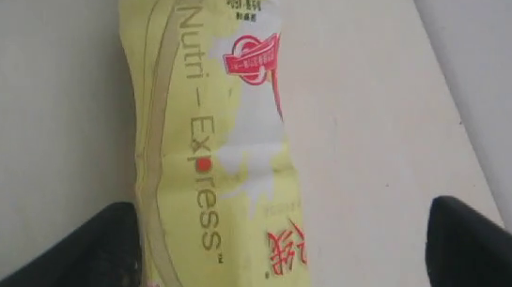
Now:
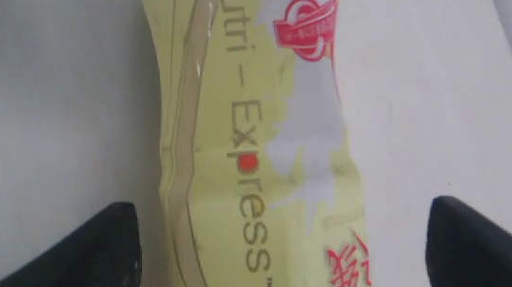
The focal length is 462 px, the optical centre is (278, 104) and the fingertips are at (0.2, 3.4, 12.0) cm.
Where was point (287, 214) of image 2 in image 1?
[234, 204]
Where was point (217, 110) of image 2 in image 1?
[179, 124]
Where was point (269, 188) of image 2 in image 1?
[219, 185]
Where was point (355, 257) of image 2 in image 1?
[291, 240]
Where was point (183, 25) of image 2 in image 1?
[152, 58]
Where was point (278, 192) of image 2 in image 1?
[227, 187]
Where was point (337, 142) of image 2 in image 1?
[276, 148]
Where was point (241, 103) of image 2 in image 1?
[198, 118]
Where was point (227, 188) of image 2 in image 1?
[187, 185]
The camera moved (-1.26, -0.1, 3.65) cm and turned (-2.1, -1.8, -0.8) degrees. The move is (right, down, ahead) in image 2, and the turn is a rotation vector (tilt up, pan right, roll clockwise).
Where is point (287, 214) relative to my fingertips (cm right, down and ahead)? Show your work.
Same point in image 1: (234, 204)
Lens distortion: small
Corrected for the turn = (234, 204) rotated by (2.1, 1.8, 0.8) degrees = (248, 186)
Parallax in x = 248 - 287 = -39 px
Pixels from centre = 248 - 278 = -30 px
Depth = (focal length * move right - pixels from centre * move ahead) / parallax = (462 * (-1.26) - (-30) * 3.65) / (-39) = (-582.12 - (-109.5)) / (-39) = -472.62 / (-39) = 12.1 cm
Right of the camera = (x - centre x) * depth / focal length = (287 - 278) * 12.1 / 462 = 0.2 cm
Down from the camera = (y - centre y) * depth / focal length = (214 - 104) * 12.1 / 462 = 2.9 cm
From the fingertips = (right, down, depth) - fingertips = (0.2, 2.9, 12.1) - (0.2, 3.4, 12.0) = (0.0, -0.5, 0.1) cm
Between the fingers? yes
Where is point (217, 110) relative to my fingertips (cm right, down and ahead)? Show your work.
Same point in image 1: (179, 124)
Lens distortion: small
Corrected for the turn = (179, 124) rotated by (2.1, 1.8, 0.8) degrees = (194, 106)
Parallax in x = 194 - 217 = -23 px
Pixels from centre = 194 - 278 = -84 px
Depth = (focal length * move right - pixels from centre * move ahead) / parallax = (462 * (-1.26) - (-84) * 3.65) / (-23) = (-582.12 - (-306.6)) / (-23) = -275.52 / (-23) = 12.0 cm
Right of the camera = (x - centre x) * depth / focal length = (217 - 278) * 12.0 / 462 = -1.6 cm
Down from the camera = (y - centre y) * depth / focal length = (110 - 104) * 12.0 / 462 = 0.2 cm
From the fingertips = (right, down, depth) - fingertips = (-1.6, 0.2, 12.0) - (0.2, 3.4, 12.0) = (-1.8, -3.2, 0.0) cm
Between the fingers? no
